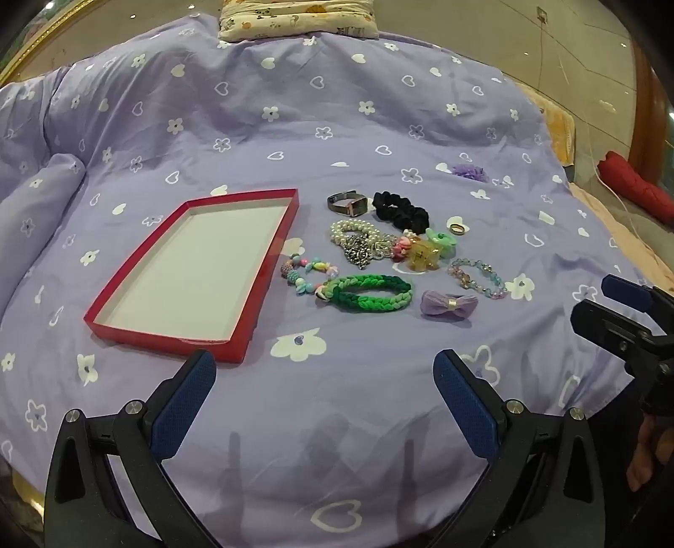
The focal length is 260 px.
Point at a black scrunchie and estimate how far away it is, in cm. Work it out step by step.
Pixel: (400, 210)
Endpoints: (373, 198), (429, 227)
Size in pixels = sqrt((429 - 373)**2 + (227 - 198)**2) = 63 px
True size ~ 8.6 cm
Distance = focal length * true size / size in pixels = 260 * 8.6 / 63 = 35.5 cm
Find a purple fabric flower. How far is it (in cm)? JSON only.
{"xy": [470, 171], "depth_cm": 44.4}
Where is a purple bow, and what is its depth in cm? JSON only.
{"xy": [448, 304], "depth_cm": 19.8}
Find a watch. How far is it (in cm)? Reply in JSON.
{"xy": [347, 203], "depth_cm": 39.0}
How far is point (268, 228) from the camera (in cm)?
35.3
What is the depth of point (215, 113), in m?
0.490
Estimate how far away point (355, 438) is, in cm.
13.7
